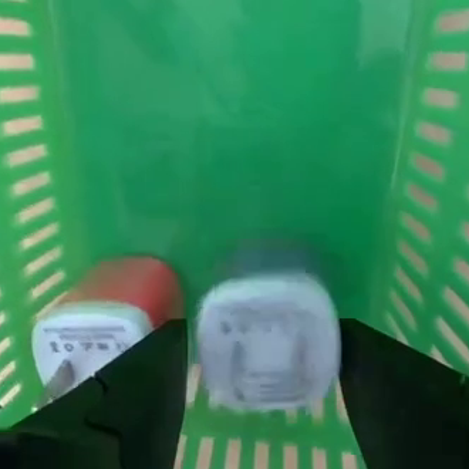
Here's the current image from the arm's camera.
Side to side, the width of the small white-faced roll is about 0.032 m.
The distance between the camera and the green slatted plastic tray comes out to 0.123 m.
